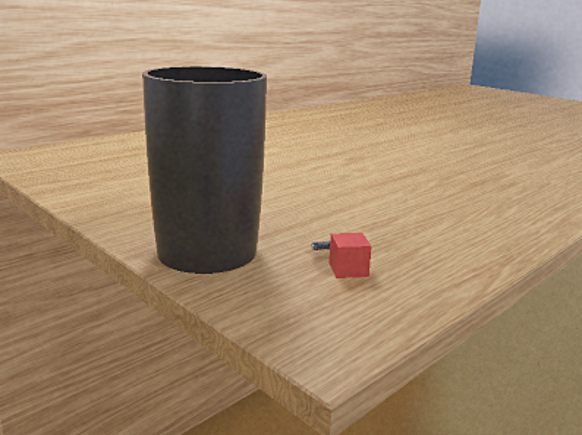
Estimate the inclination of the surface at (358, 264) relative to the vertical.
Approx. 0°.

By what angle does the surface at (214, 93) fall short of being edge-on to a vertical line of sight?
Approx. 0°.

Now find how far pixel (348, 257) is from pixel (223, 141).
Approx. 17 cm.

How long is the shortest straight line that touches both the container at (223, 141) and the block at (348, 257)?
Approx. 8 cm.

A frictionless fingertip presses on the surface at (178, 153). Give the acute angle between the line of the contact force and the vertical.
Approx. 89°.

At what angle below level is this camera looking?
Approx. 22°.

